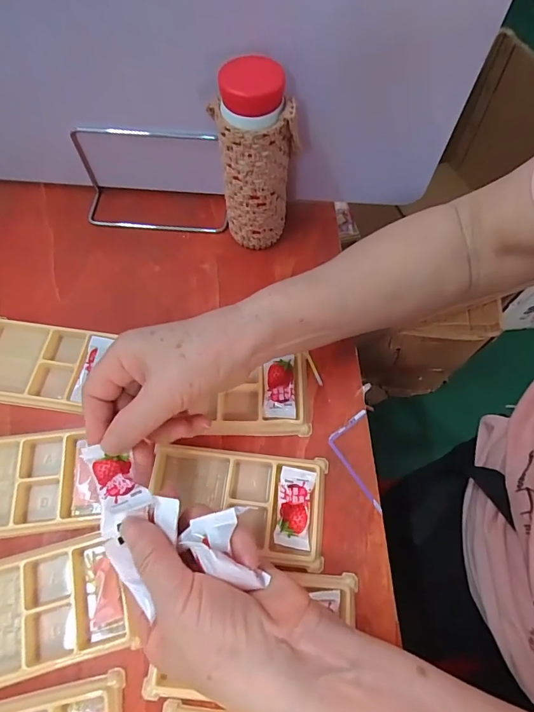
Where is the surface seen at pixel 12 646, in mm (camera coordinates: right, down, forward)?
(-176, 201, 285)

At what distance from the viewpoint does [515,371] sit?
100.6cm

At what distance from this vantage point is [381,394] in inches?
42.47

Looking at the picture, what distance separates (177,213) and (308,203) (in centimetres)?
14.1

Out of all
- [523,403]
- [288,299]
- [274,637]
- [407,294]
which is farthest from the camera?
[523,403]

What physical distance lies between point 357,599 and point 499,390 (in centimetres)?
88.6

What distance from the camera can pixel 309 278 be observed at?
0.957 feet

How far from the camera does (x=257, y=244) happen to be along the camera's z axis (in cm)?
41.6

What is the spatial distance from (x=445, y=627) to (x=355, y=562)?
257 millimetres

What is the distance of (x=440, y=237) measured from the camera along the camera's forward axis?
31.2 cm

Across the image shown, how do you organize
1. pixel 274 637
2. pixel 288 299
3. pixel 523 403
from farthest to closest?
pixel 523 403, pixel 288 299, pixel 274 637

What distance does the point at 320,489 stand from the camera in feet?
1.039

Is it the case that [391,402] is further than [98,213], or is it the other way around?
[391,402]

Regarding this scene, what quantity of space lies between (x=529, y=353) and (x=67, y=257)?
3.358 ft

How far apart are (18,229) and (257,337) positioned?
32.4 cm

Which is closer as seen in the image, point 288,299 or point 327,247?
point 288,299

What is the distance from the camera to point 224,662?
0.638ft

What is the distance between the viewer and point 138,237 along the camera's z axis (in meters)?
0.432

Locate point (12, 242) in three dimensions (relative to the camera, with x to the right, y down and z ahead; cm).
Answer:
(-26.1, -11.7, 42.3)

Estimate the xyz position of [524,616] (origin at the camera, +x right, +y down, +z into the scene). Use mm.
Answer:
(198, 200, 316)

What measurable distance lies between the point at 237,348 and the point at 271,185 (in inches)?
6.80

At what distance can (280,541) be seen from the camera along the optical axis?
0.982 ft

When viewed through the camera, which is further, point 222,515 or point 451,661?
point 451,661
